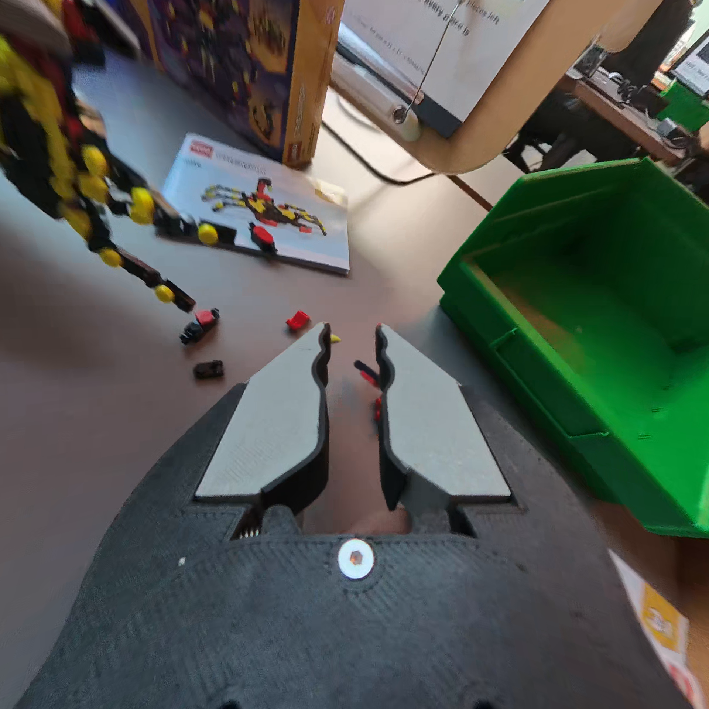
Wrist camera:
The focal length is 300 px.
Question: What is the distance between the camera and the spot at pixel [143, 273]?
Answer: 13.4 cm

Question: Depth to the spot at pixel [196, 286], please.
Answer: 18.4 cm

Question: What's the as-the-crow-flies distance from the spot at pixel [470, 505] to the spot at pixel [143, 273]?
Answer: 15.5 cm

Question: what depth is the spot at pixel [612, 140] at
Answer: 120.4 cm

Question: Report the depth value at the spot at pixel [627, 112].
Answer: 108.8 cm

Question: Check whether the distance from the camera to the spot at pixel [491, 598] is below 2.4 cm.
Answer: nope

